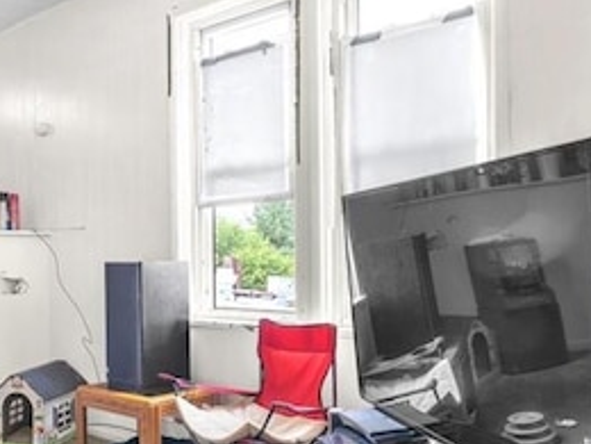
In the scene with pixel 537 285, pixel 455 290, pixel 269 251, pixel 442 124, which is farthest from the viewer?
pixel 269 251

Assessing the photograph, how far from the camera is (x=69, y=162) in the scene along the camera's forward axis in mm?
4551

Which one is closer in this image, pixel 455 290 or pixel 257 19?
pixel 455 290

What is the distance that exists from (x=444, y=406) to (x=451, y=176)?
0.60 meters

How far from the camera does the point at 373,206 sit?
2249mm

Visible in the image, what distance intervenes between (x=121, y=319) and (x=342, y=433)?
1.42 meters

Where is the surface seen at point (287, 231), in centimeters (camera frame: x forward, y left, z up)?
(344, 5, -5)

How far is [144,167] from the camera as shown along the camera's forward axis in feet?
13.3

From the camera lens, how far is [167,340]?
3.46 m

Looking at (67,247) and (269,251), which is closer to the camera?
(269,251)

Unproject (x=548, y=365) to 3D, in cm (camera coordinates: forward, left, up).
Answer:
(146, -50, -29)

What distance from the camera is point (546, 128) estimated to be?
8.20ft

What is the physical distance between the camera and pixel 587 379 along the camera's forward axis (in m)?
1.37

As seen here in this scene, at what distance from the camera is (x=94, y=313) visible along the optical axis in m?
4.34

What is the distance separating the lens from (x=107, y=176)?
4.28 metres

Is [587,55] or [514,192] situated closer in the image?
[514,192]

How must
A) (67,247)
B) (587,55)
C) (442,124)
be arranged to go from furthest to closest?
(67,247), (442,124), (587,55)

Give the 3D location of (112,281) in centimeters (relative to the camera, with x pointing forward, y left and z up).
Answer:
(340, 90, -29)

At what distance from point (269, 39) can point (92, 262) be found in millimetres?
1828

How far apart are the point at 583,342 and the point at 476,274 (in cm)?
37

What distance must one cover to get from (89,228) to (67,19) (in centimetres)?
138

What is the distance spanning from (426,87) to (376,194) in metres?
0.85

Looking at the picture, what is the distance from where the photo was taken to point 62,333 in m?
4.57
